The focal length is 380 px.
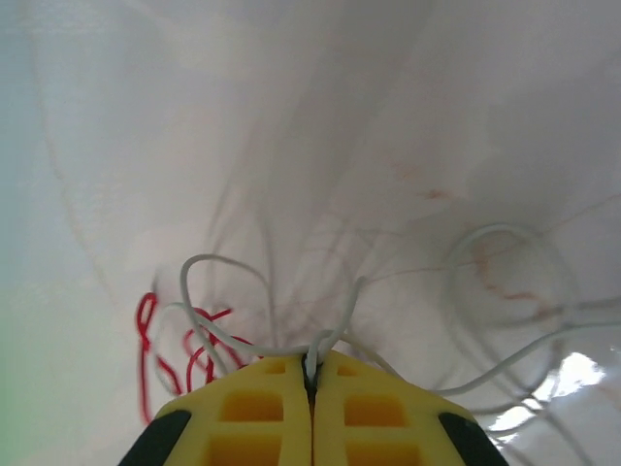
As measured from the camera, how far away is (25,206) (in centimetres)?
22.5

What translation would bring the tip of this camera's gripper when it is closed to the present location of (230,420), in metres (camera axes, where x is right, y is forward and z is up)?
(-0.016, -0.025, -0.001)

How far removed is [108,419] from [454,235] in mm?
239

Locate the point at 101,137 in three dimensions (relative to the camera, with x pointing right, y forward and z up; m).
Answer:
(-0.096, 0.175, 0.044)

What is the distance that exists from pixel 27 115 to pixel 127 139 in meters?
0.08

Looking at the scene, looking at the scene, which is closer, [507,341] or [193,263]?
[507,341]

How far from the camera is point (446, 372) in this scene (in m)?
0.12

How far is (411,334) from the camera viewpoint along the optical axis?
0.12 meters

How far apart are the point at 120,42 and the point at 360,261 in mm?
132

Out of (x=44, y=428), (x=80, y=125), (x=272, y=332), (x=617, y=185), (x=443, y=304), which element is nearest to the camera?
(x=617, y=185)

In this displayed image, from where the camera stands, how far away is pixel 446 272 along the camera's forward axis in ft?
0.36

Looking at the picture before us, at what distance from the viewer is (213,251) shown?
6.16 inches

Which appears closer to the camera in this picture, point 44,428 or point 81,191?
point 81,191

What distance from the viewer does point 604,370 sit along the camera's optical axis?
97 mm

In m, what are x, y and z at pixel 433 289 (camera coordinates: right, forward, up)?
(0.038, 0.115, -0.017)

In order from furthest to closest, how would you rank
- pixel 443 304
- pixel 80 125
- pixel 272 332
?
1. pixel 80 125
2. pixel 272 332
3. pixel 443 304

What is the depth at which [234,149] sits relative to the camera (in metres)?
0.14

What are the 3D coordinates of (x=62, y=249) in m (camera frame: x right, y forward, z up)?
(-0.140, 0.216, -0.010)

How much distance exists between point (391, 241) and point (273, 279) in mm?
49

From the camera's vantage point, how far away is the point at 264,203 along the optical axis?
0.453 ft

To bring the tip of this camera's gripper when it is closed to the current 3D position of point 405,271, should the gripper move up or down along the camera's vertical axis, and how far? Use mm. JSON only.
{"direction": "up", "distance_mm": 22}

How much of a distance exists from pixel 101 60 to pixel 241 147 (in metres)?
0.08

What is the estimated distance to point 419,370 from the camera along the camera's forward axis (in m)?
0.12

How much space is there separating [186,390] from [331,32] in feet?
0.56

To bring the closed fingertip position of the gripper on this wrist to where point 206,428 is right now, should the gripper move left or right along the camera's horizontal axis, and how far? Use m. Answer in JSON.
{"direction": "left", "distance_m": 0.017}

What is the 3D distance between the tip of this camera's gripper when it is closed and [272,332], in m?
0.06
